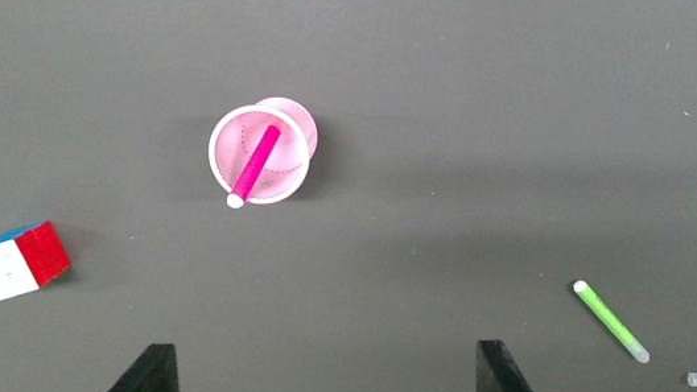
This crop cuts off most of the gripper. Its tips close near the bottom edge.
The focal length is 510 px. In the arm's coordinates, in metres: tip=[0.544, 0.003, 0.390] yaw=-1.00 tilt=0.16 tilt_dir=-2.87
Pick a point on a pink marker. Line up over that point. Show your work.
Pink marker: pixel (239, 196)
Spot straight below the gripper: (369, 153)
Gap right in the picture: about -0.111 m
Gap up in the picture: about -0.017 m
Picture right, in the arm's axes = (cos(yaw), sin(yaw)) = (cos(-1.00), sin(-1.00)) = (0.540, -0.841)
Picture up, in the arm's axes = (-sin(yaw), cos(yaw)) = (0.841, 0.540)
Move = gap right * picture right + gap up * picture up = -0.111 * (0.540, -0.841) + (-0.017) * (0.841, 0.540) = (-0.074, 0.084) m
Goal = tip + move = (0.544, 0.003) + (-0.074, 0.084) = (0.470, 0.087) m
Distance to move = sqrt((-0.074)^2 + 0.084^2) = 0.112 m
Lined up before moving (within 0.02 m)? 0.112 >= 0.02, so no
